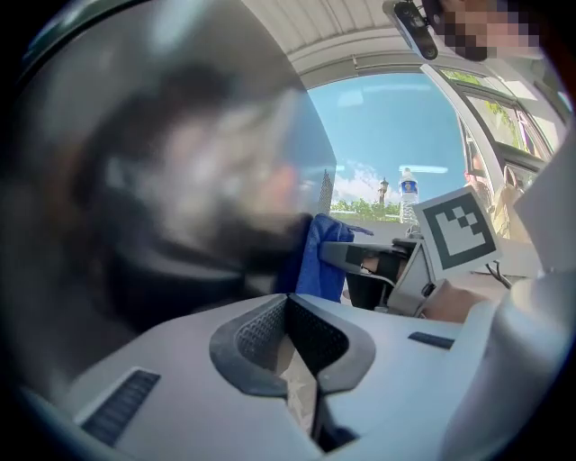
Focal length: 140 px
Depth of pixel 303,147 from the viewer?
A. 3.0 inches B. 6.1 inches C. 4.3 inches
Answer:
B.
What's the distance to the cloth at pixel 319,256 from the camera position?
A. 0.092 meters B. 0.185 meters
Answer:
B.
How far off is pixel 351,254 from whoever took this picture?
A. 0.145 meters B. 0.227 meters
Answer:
A.
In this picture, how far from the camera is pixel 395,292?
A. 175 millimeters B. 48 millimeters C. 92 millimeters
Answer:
C.
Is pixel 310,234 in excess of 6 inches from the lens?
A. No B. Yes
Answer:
B.
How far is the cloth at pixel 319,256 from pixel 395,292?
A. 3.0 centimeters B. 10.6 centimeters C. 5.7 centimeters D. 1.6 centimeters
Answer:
B.
